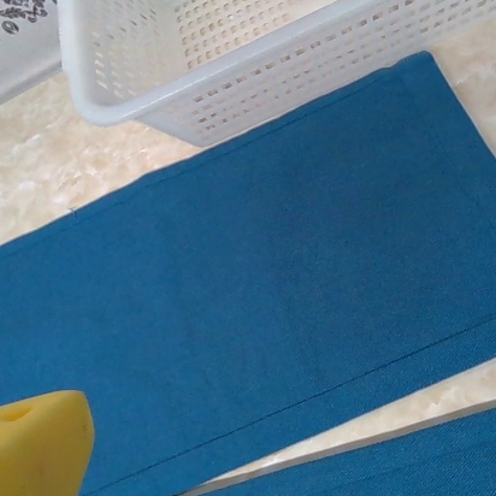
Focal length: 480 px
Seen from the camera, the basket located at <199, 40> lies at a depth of 444 millimetres.
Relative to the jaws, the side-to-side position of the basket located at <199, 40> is 98 millimetres to the left.
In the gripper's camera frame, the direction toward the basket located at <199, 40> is up.
